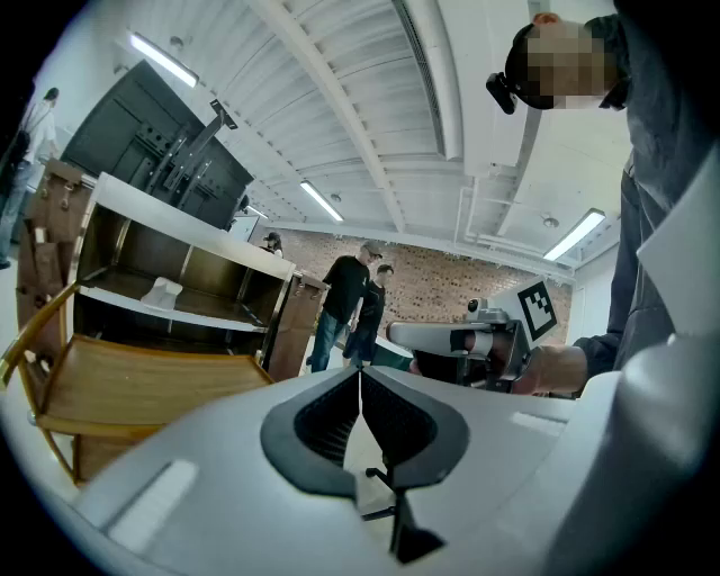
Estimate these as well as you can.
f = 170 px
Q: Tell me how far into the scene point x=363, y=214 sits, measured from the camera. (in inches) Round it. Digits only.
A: 148
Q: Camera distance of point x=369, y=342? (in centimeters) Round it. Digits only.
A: 229
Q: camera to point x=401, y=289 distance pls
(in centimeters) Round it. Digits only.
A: 332
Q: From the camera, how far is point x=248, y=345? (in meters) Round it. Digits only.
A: 0.76
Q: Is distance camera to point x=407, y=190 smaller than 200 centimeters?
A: Nope.
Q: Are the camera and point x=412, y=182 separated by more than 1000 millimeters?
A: Yep.
